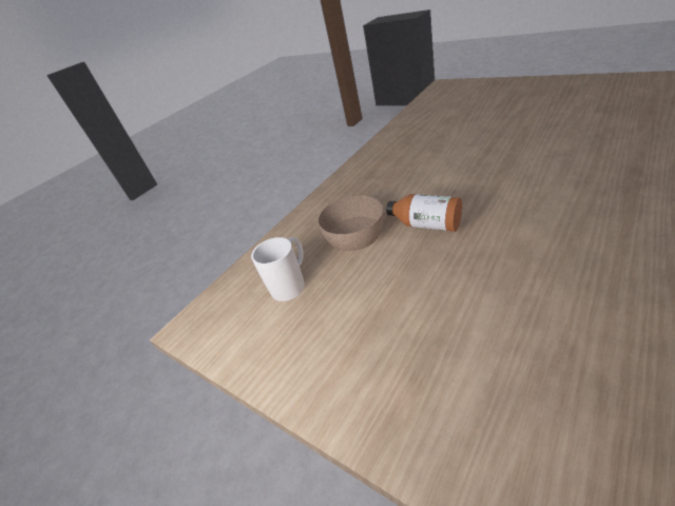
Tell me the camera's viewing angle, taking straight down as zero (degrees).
52 deg

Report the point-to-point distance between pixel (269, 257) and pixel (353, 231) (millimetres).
191 millimetres

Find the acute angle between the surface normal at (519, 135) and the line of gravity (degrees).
0 deg

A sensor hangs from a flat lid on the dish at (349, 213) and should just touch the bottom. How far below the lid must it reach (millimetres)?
47 millimetres

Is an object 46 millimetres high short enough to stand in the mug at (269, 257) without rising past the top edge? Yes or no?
yes

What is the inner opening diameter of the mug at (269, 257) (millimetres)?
65 millimetres

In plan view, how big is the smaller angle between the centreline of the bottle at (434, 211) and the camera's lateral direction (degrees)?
28 deg

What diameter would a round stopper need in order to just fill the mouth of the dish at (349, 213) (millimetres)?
129 millimetres

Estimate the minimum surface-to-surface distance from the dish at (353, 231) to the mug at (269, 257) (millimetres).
53 millimetres

